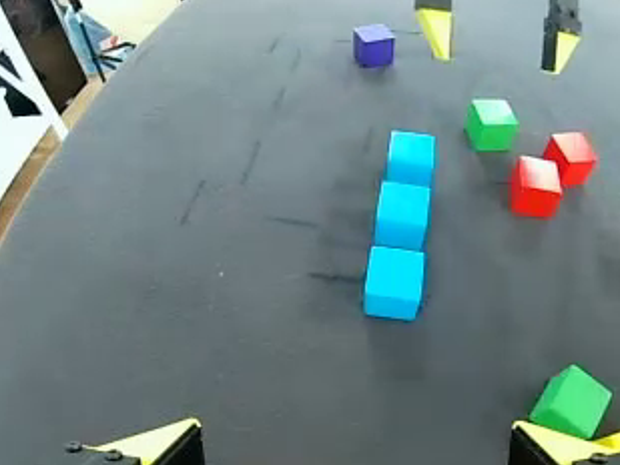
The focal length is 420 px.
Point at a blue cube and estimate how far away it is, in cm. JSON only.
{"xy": [396, 273], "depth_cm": 22.9}
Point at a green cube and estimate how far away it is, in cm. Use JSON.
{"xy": [492, 123], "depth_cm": 28.9}
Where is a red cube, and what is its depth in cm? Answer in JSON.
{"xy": [538, 193], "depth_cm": 26.2}
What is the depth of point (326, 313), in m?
0.250
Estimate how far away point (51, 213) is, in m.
0.288
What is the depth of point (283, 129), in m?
0.324
